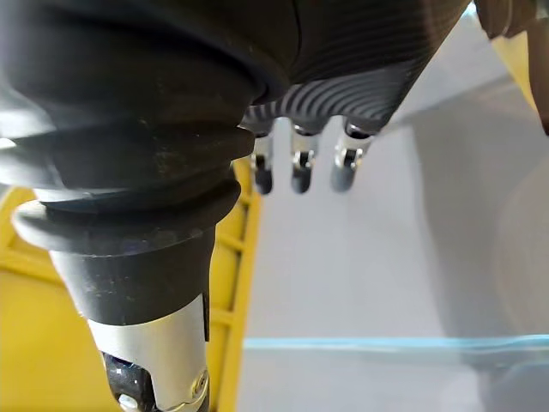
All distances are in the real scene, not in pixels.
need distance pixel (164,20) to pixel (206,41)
0.3 in
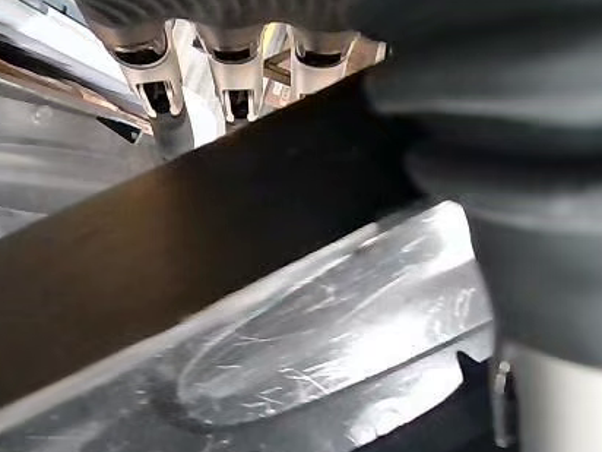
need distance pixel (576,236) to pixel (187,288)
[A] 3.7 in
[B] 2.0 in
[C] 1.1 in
[B]
